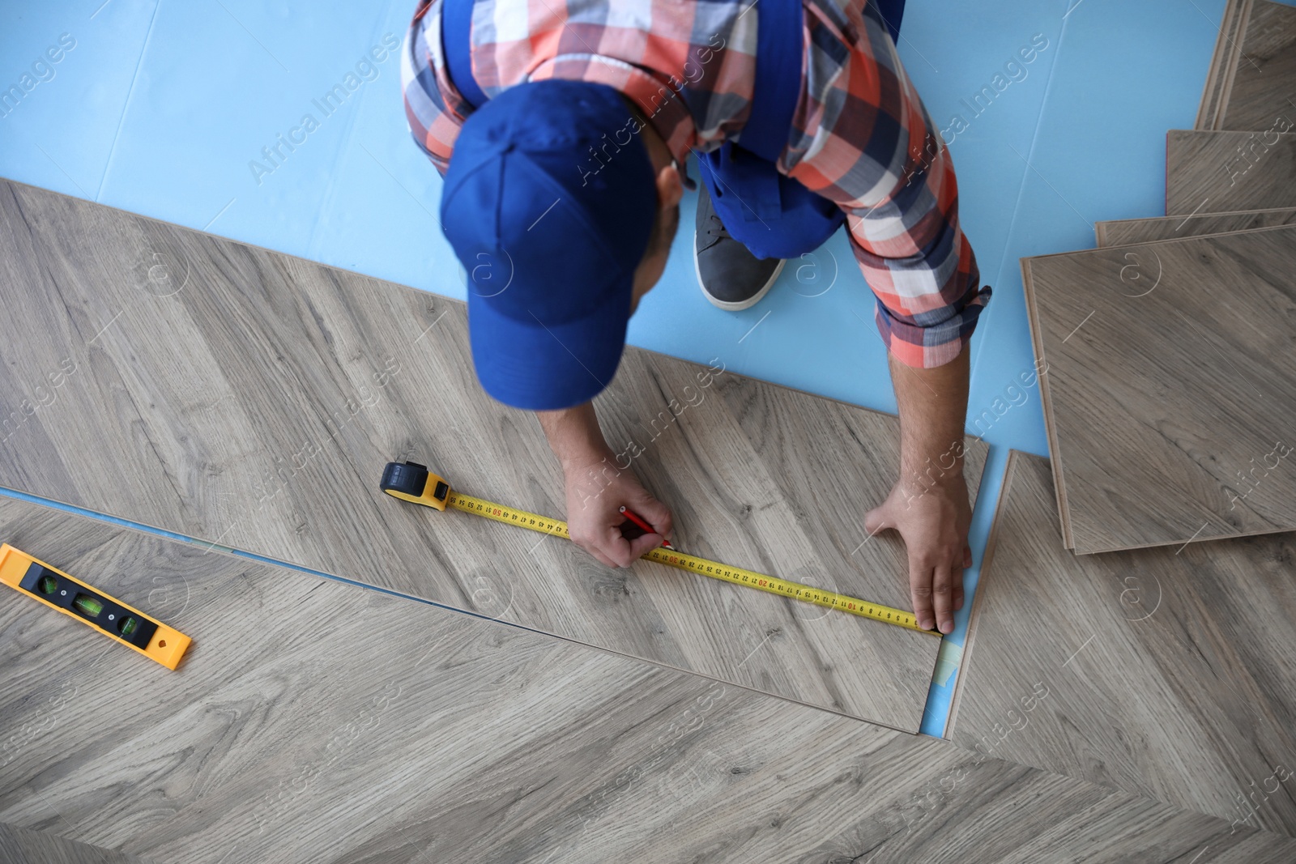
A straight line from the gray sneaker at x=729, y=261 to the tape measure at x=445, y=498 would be 42.0 centimetres long.
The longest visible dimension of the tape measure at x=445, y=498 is 63.5 centimetres.
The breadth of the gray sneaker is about 9.7 centimetres.
